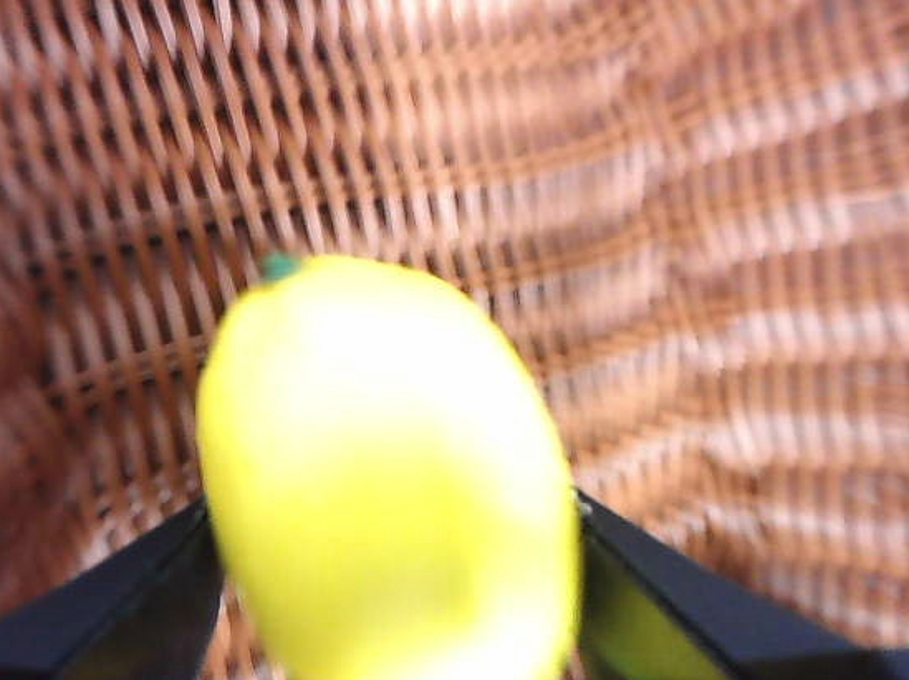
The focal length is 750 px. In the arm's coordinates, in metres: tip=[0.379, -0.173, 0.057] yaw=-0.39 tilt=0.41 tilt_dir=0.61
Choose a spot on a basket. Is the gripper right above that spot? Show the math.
Basket: pixel (681, 209)
Where the gripper would land: (399, 539)
Gap right in the picture ~ 0.069 m
Gap up in the picture ~ 0.060 m
Picture right, in the arm's axes = (cos(yaw), sin(yaw)) = (cos(-0.39), sin(-0.39)) = (0.925, -0.380)
Picture up, in the arm's axes = (-sin(yaw), cos(yaw)) = (0.380, 0.925)
Move = gap right * picture right + gap up * picture up = 0.069 * (0.925, -0.380) + 0.060 * (0.380, 0.925) = (0.087, 0.029) m
Target = tip + move = (0.379, -0.173) + (0.087, 0.029) = (0.466, -0.144) m
Distance to move = sqrt(0.087**2 + 0.029**2) = 0.092 m
Lined up (within 0.02 m)? 0.092 >= 0.02, so no
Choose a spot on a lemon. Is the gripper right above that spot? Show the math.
Lemon: pixel (389, 492)
Where the gripper would land: (399, 539)
Gap right in the picture ~ -0.008 m
Gap up in the picture ~ 0.013 m
Picture right, in the arm's axes = (cos(yaw), sin(yaw)) = (cos(-0.39), sin(-0.39)) = (0.925, -0.380)
Picture up, in the arm's axes = (-sin(yaw), cos(yaw)) = (0.380, 0.925)
Move = gap right * picture right + gap up * picture up = -0.008 * (0.925, -0.380) + 0.013 * (0.380, 0.925) = (-0.002, 0.015) m
Target = tip + move = (0.379, -0.173) + (-0.002, 0.015) = (0.377, -0.158) m
Distance to move = sqrt((-0.002)**2 + 0.015**2) = 0.015 m
Lined up (within 0.02 m)? 0.015 < 0.02, so yes
